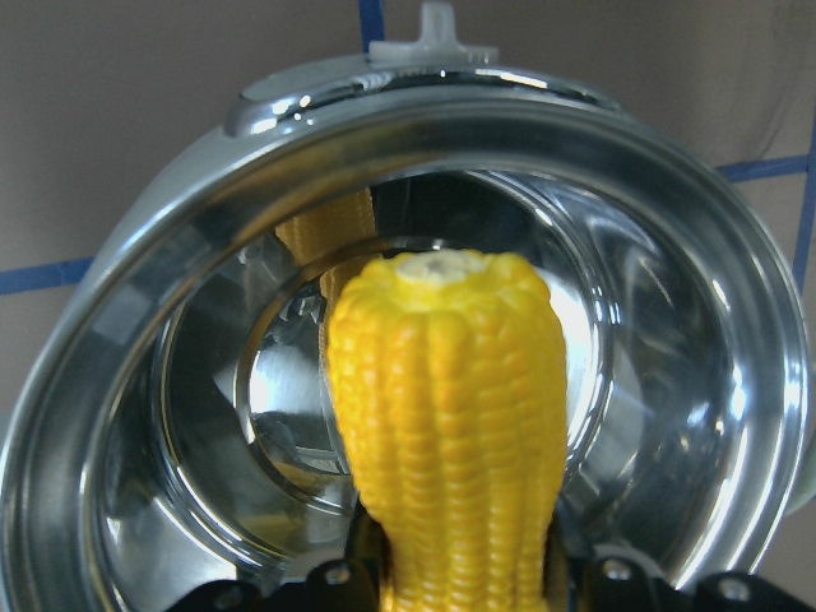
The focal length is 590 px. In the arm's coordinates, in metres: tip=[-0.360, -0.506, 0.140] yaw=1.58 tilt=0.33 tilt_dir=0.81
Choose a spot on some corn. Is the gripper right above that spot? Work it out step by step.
Corn: pixel (446, 349)
Spot straight below the gripper: (457, 519)
Offset right in the picture ~ -0.011 m
Offset up in the picture ~ 0.060 m
Picture right, in the arm's axes = (cos(yaw), sin(yaw)) = (cos(1.58), sin(1.58)) = (-0.009, 1.000)
Picture up, in the arm's axes = (-sin(yaw), cos(yaw)) = (-1.000, -0.009)
Move = offset right * picture right + offset up * picture up = -0.011 * (-0.009, 1.000) + 0.060 * (-1.000, -0.009) = (-0.060, -0.012) m
Target = tip + move = (-0.360, -0.506) + (-0.060, -0.012) = (-0.420, -0.518) m
Distance to move = sqrt((-0.060)**2 + (-0.012)**2) = 0.061 m
Lined up (within 0.02 m)? 0.061 >= 0.02, so no
